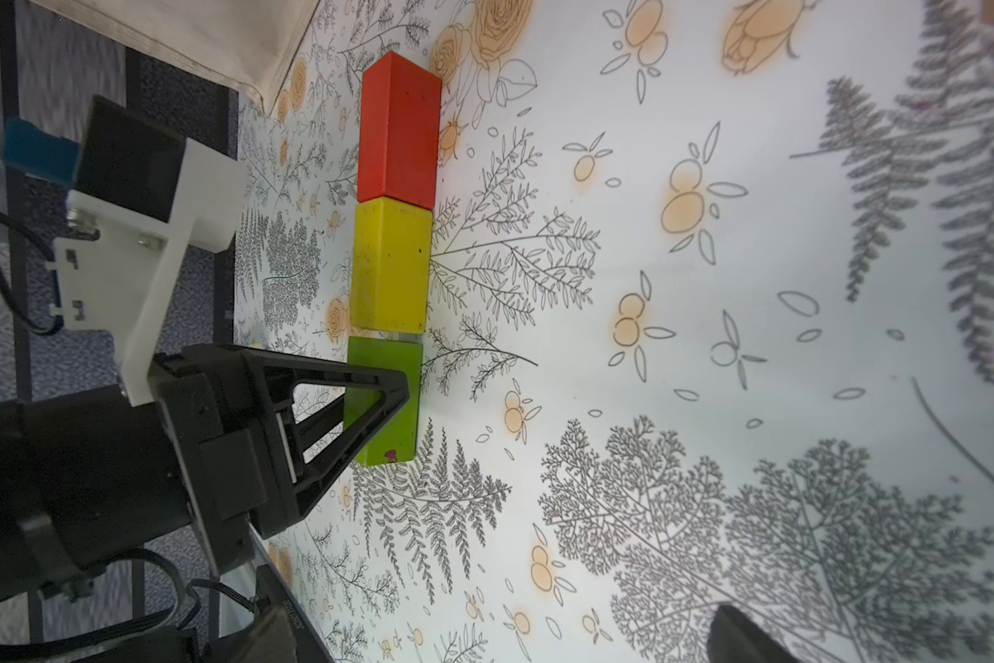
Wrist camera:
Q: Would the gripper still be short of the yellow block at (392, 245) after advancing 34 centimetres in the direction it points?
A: No
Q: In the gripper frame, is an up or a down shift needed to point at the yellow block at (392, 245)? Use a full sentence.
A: For pointing at the yellow block at (392, 245), the required vertical shift in the gripper's own frame is up.
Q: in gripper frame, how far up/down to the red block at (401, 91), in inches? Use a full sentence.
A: The up/down offset of the red block at (401, 91) from the tool axis, in the gripper's frame, is 4.5 inches up.
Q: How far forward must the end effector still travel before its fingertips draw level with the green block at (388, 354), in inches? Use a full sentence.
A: The approach-axis offset between the TCP and the green block at (388, 354) is 5.5 inches.
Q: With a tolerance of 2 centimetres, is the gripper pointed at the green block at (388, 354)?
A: No
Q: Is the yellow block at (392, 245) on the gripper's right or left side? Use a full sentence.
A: Relative to the end effector, the yellow block at (392, 245) falls on the left.
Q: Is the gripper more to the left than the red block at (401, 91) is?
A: No
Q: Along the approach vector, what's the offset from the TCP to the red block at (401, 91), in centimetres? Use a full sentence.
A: Only counting the approach direction, the red block at (401, 91) is forward of the fingertip plane by 17.6 centimetres.
